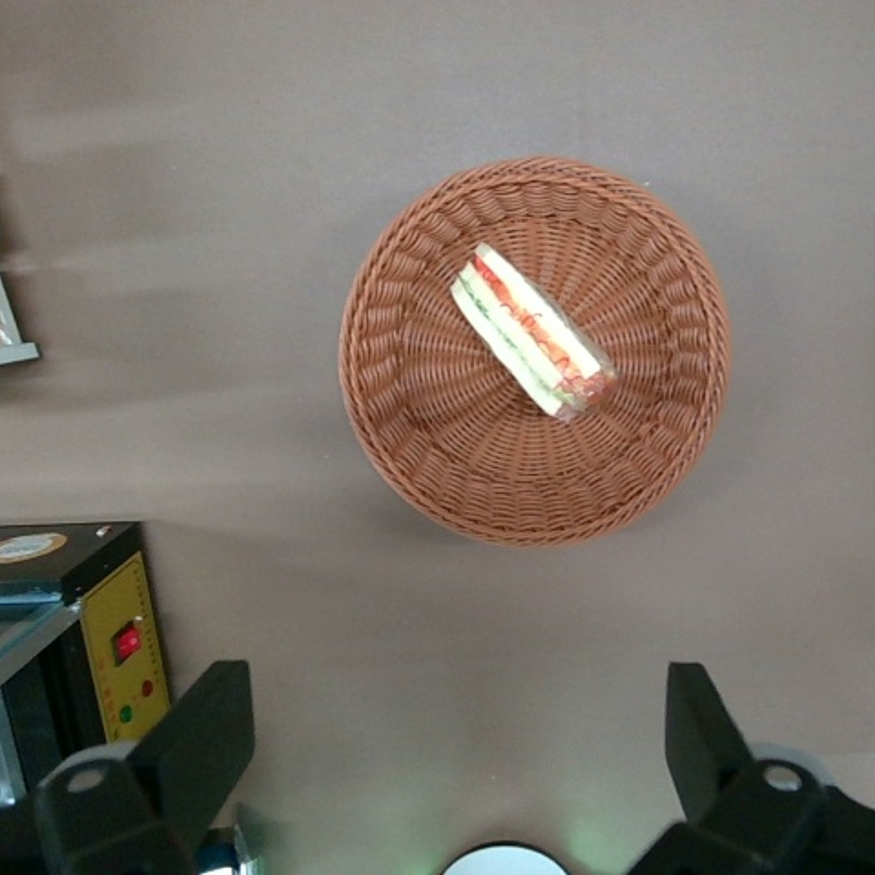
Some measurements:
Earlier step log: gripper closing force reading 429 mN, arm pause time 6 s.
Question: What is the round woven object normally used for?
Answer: It is normally used for holding or serving items such as food.

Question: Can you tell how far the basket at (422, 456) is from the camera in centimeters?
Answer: 57.9 cm

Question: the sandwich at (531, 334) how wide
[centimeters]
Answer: 5.2 cm

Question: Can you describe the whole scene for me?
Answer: A wrapped sandwich lies in a round brown woven basket on a plain greyish surface. Part of a black and yellow appliance with a red switch shows at the left, and two dark gripper fingers reach in from the bottom corners. A pale round object is partly visible at the bottom edge.

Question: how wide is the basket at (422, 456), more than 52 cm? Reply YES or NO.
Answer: NO

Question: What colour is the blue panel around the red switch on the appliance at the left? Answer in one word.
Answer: Yellow

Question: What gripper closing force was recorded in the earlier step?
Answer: The recorded gripper closing force was 429 mN.

